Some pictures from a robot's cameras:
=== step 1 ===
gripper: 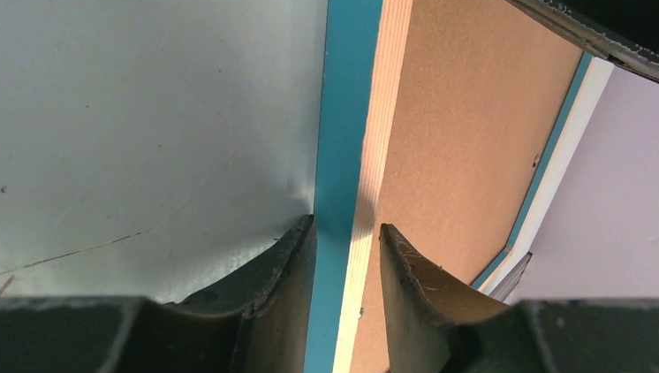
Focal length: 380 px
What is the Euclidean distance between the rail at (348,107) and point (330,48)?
1.9cm.
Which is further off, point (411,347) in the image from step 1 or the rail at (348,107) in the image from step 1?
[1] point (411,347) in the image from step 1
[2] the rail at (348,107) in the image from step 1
2
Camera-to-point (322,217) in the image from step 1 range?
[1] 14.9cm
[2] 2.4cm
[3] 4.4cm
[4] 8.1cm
1
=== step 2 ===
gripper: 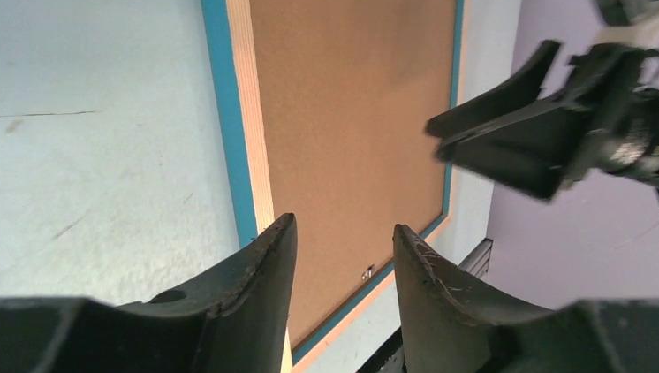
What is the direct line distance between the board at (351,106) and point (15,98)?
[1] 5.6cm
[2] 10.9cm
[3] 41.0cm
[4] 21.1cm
4
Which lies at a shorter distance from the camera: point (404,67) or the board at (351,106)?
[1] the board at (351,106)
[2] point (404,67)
1
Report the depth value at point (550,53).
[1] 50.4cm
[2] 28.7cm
2
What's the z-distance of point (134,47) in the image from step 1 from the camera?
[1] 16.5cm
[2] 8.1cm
2
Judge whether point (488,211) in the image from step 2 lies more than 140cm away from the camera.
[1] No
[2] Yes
1
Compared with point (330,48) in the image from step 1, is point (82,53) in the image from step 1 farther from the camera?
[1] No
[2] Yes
1
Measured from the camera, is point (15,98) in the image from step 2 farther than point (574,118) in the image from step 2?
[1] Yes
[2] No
2
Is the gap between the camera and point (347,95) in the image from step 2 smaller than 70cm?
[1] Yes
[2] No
1
